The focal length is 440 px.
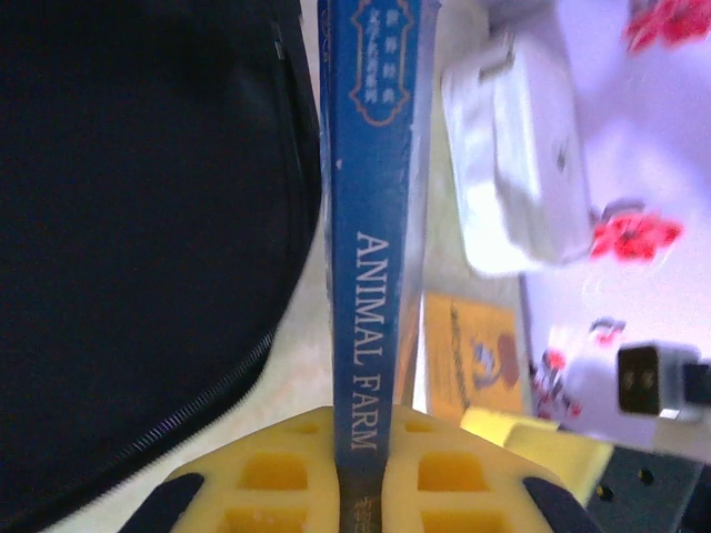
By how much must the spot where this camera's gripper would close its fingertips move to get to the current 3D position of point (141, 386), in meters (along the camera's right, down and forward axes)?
(-0.091, 0.021, 0.087)

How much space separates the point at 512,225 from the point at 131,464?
0.40m

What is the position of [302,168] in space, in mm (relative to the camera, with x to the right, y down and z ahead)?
(-30, -56, 252)

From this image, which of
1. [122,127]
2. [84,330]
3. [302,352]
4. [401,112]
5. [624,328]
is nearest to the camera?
[401,112]

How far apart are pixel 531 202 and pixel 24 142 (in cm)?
41.3

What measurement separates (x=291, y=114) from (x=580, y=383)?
0.59 meters

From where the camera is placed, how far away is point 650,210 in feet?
1.87

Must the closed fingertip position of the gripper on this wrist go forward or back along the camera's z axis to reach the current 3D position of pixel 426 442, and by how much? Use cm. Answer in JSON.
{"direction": "back", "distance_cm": 2.1}

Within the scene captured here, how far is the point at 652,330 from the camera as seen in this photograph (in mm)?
575

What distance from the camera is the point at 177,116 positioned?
0.685 feet

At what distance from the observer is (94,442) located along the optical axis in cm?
16.8

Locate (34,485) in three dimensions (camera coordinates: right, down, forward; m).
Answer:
(-0.115, 0.079, 0.155)

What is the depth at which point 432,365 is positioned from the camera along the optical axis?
0.41 m

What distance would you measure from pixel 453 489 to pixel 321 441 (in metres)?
0.02

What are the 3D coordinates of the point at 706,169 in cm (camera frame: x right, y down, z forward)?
(43.0, -11.9, 53.0)

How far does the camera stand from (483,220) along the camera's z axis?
476mm

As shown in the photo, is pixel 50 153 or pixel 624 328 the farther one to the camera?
pixel 624 328

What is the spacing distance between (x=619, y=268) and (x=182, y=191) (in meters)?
0.59

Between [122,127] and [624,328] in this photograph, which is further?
[624,328]

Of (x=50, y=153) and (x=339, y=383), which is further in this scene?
(x=50, y=153)

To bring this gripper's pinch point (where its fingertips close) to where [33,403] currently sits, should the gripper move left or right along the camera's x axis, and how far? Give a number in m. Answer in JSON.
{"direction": "left", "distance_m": 0.117}

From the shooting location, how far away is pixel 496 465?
68mm

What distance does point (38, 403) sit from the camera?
15.7cm

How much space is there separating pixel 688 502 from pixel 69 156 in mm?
282

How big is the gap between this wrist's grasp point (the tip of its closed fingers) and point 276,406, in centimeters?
20.7

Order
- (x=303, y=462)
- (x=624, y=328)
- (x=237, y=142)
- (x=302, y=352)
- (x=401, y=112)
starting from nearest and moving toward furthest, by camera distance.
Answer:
(x=401, y=112) < (x=303, y=462) < (x=237, y=142) < (x=302, y=352) < (x=624, y=328)

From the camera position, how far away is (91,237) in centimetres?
18.1
